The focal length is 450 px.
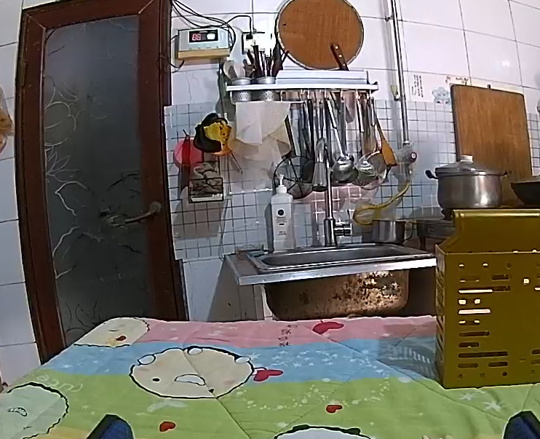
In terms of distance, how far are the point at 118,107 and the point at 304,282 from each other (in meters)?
1.029

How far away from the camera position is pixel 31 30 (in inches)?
62.95

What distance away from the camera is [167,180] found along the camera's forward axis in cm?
170.0

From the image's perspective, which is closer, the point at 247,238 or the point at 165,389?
the point at 165,389

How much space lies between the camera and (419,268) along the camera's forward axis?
1326mm

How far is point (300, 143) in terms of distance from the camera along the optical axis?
1714 mm

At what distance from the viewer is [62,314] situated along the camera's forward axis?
5.463 feet

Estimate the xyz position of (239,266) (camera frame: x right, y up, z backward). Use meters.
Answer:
(-0.092, -0.140, -1.368)

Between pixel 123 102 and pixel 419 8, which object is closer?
pixel 123 102

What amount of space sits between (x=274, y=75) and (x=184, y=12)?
47.5 centimetres

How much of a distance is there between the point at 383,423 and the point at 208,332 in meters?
0.331

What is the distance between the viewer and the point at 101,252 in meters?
1.687

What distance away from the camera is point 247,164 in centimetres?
170.2

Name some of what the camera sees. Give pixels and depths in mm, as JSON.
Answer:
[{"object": "sink", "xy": [331, 274], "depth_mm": 1178}, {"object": "striped cartoon quilt", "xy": [244, 413], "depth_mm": 362}, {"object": "wooden door", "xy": [98, 165], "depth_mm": 1678}, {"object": "yellow perforated utensil holder", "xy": [511, 319], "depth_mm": 362}]

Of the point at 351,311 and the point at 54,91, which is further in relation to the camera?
the point at 54,91

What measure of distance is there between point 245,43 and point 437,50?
2.834 ft

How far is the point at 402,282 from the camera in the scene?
51.65 inches

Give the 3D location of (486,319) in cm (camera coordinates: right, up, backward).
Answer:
(19.7, -8.7, -36.9)
